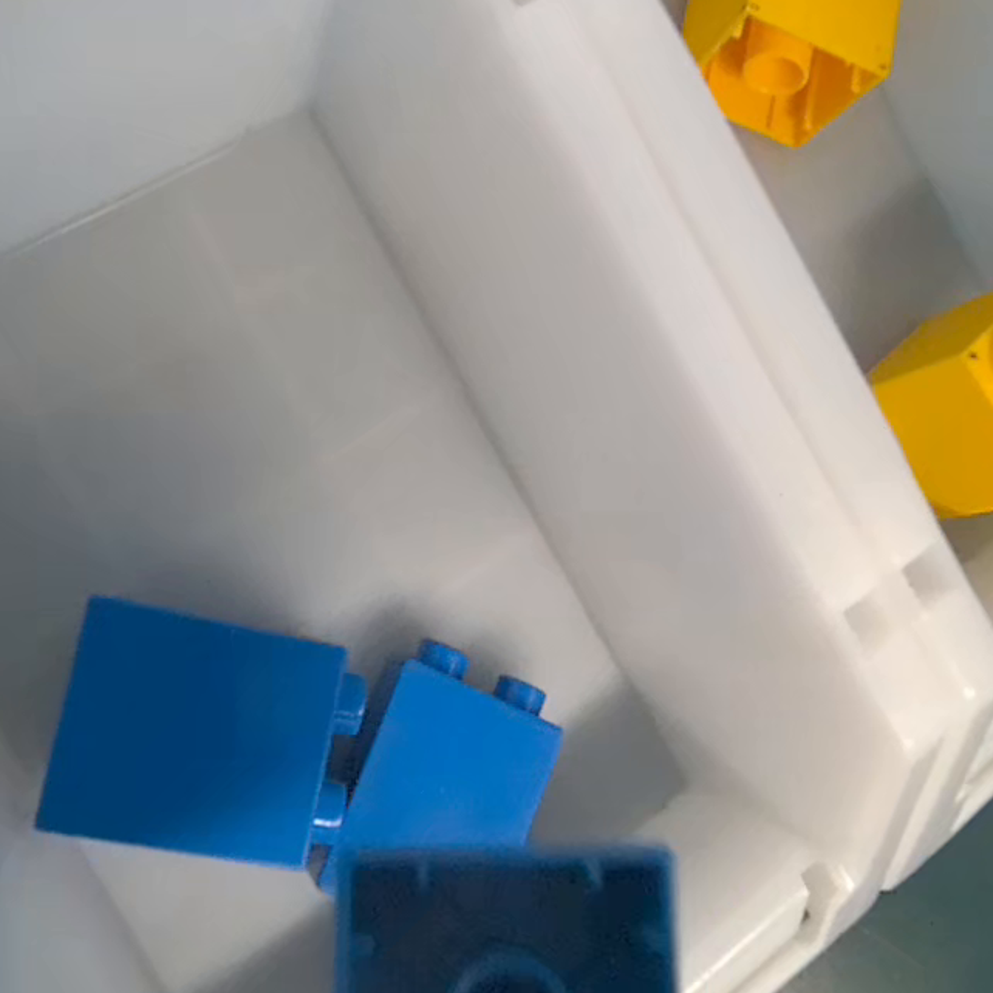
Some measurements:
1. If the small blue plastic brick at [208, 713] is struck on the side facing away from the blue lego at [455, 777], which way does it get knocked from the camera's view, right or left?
right
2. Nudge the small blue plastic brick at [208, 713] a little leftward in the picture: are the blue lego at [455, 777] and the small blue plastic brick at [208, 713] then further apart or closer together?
further apart
